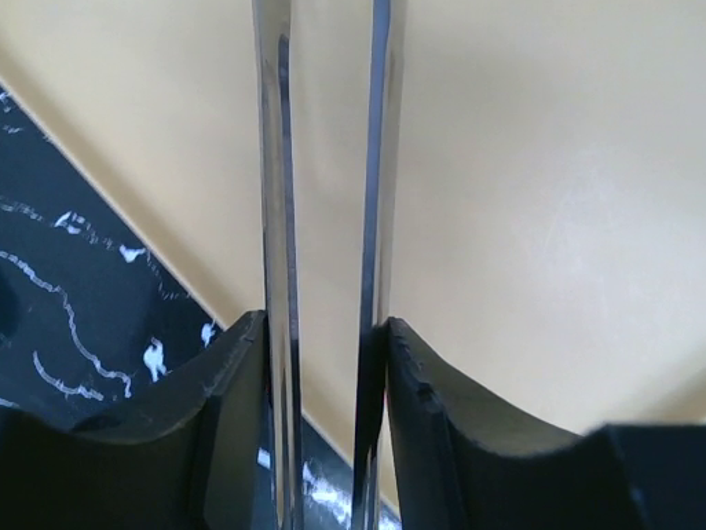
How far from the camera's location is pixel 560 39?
170 mm

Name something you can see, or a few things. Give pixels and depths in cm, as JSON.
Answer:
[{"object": "tray", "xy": [553, 175], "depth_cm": 17.8}]

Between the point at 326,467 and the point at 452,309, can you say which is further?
the point at 326,467

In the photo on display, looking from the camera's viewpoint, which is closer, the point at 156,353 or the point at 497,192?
the point at 497,192

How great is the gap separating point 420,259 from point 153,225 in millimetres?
105

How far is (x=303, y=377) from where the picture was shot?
0.691 feet

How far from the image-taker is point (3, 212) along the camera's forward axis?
234mm

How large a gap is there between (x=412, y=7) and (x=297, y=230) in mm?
86

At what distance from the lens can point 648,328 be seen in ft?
0.592

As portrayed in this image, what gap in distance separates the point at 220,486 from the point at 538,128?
0.482 ft

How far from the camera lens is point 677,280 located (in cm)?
17.6

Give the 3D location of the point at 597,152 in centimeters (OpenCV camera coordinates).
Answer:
(7.9, -3.6, 17.4)

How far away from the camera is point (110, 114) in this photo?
0.209 m

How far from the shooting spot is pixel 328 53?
186 mm

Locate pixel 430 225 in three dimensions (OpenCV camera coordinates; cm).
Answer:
(2.7, -1.4, 19.0)

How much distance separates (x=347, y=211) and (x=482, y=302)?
0.190 ft

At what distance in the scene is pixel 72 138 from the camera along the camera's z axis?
0.210m

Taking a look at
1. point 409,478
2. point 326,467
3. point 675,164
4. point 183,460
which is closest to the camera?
point 183,460
